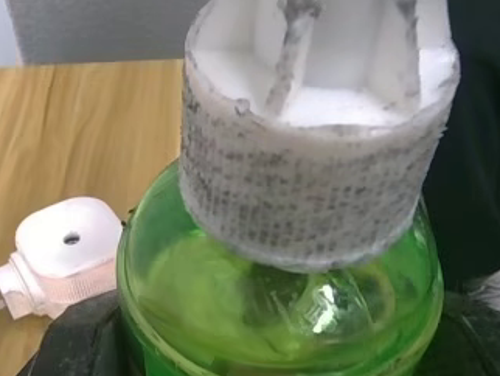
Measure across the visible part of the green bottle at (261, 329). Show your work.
Actual size ≈ 3.7 cm
Opposite edges: (122, 303), (418, 359)
Apparent size = sqrt((418 - 122)^2 + (359 - 303)^2) = 301 px
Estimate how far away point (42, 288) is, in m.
0.327
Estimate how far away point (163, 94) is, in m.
0.494
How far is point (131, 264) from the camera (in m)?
0.077
